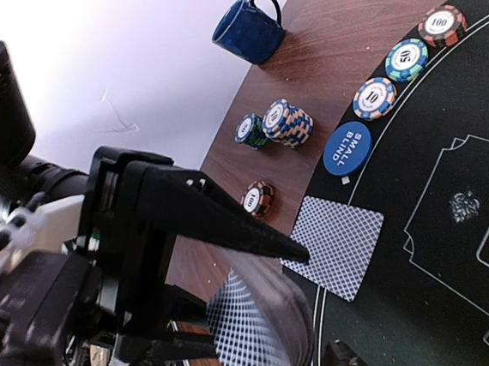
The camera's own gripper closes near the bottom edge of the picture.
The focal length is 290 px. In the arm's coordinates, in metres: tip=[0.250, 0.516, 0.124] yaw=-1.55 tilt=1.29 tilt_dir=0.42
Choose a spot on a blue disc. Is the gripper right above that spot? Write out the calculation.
Blue disc: pixel (348, 147)
Spot straight below the gripper: (254, 359)
Error right in the image ≈ 0.017 m
Error up in the image ≈ 0.156 m
Image right, in the arm's axes = (cos(yaw), sin(yaw)) = (cos(-1.55), sin(-1.55)) = (0.021, -1.000)
Image up, in the arm's axes = (-sin(yaw), cos(yaw)) = (1.000, 0.021)
Move = error right * image right + error up * image up = 0.017 * (0.021, -1.000) + 0.156 * (1.000, 0.021) = (0.156, -0.014) m
New position = tip + move = (0.250, 0.516) + (0.156, -0.014) = (0.406, 0.502) m
Length of the move = sqrt(0.156^2 + (-0.014)^2) = 0.157 m
Lined up (within 0.02 m)? 0.157 >= 0.02, so no
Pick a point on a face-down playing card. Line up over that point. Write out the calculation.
Face-down playing card: pixel (338, 233)
Spot straight below the gripper: (254, 359)
Error right in the image ≈ -0.017 m (measured parallel to the ground, though from here the point appears right of the landing spot)
Error up in the image ≈ 0.095 m
Image right, in the arm's axes = (cos(yaw), sin(yaw)) = (cos(-1.55), sin(-1.55)) = (0.021, -1.000)
Image up, in the arm's axes = (-sin(yaw), cos(yaw)) = (1.000, 0.021)
Move = error right * image right + error up * image up = -0.017 * (0.021, -1.000) + 0.095 * (1.000, 0.021) = (0.095, 0.019) m
New position = tip + move = (0.250, 0.516) + (0.095, 0.019) = (0.345, 0.535) m
Length of the move = sqrt(0.095^2 + 0.019^2) = 0.097 m
Lined up before moving (within 0.02 m)? 0.097 >= 0.02, so no
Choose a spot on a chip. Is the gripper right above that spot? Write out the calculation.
Chip: pixel (407, 57)
Spot straight below the gripper: (254, 359)
Error right in the image ≈ 0.102 m
Error up in the image ≈ 0.188 m
Image right, in the arm's axes = (cos(yaw), sin(yaw)) = (cos(-1.55), sin(-1.55)) = (0.021, -1.000)
Image up, in the arm's axes = (-sin(yaw), cos(yaw)) = (1.000, 0.021)
Move = error right * image right + error up * image up = 0.102 * (0.021, -1.000) + 0.188 * (1.000, 0.021) = (0.190, -0.098) m
New position = tip + move = (0.250, 0.516) + (0.190, -0.098) = (0.440, 0.418) m
Length of the move = sqrt(0.190^2 + (-0.098)^2) = 0.214 m
Lined up (within 0.02 m)? 0.214 >= 0.02, so no
